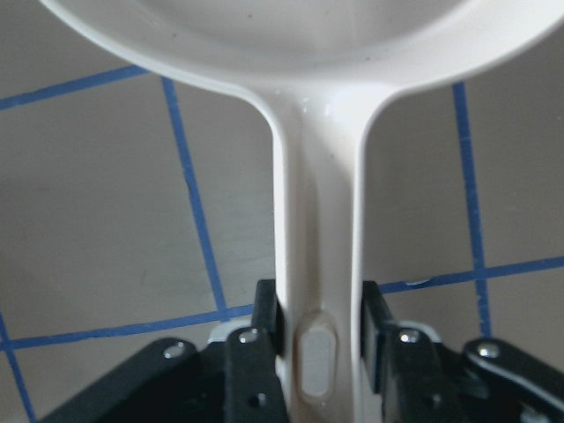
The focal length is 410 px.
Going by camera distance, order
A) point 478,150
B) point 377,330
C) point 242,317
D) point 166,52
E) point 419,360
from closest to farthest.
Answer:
point 419,360
point 377,330
point 166,52
point 478,150
point 242,317

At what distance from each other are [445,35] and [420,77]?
1.52 inches

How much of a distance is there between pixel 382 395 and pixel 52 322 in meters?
0.399

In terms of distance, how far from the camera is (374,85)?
137 mm

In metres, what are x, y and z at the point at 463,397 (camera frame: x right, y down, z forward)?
(0.044, 0.047, 0.102)

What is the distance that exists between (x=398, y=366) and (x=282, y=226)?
6.1 centimetres

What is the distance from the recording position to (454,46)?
151 mm

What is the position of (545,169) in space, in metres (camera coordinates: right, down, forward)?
(0.211, -0.033, 0.329)

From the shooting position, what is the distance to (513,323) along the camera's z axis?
351 millimetres

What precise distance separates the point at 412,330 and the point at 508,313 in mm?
294

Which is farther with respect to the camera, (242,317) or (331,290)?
(242,317)

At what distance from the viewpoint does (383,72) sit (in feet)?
0.481

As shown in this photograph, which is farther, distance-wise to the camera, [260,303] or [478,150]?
[478,150]

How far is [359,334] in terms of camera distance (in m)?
0.139

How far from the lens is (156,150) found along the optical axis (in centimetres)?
35.6

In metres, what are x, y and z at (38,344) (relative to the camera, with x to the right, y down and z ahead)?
(-0.251, 0.136, 0.412)

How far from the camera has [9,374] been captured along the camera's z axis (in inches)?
16.57

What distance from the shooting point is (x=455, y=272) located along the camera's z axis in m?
0.348

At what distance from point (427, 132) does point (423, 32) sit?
0.568ft

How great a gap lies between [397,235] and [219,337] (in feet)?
0.855

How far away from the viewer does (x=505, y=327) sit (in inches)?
13.86

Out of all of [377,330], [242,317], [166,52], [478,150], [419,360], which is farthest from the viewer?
[242,317]
